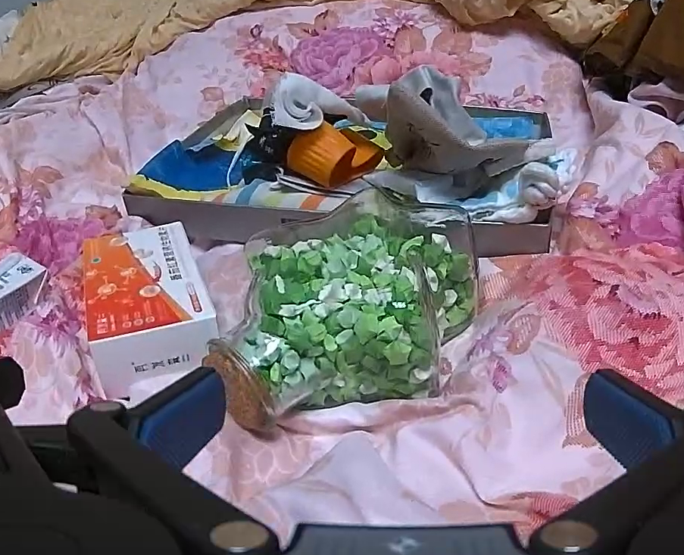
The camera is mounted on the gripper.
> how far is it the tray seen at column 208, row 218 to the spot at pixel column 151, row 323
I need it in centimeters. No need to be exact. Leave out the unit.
15
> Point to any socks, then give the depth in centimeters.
column 436, row 129, 35 centimeters
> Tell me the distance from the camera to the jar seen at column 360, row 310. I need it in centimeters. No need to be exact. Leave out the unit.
29
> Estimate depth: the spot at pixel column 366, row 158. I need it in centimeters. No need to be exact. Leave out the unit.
42
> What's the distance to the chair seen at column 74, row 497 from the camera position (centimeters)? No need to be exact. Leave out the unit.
not in this picture
